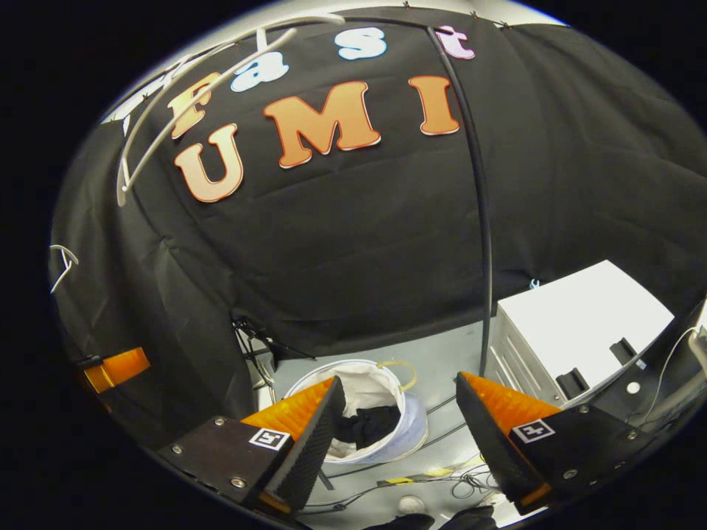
Query: Find the clothes. Give the pixel, then the depth in cm. If it isn't there, say 'None'.
Result: (369, 426), 67.5cm
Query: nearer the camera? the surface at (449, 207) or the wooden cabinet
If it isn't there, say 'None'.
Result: None
Query: Could you estimate how far the surface at (450, 195) is from the camera?
Result: 86.9cm
Query: Point to a white cabinet, then give the depth in cm. If it isn't there, say 'None'.
Result: (578, 332), 37.4cm
Query: The surface at (196, 214) is less than 160cm from camera, true? Yes or no?
Result: yes
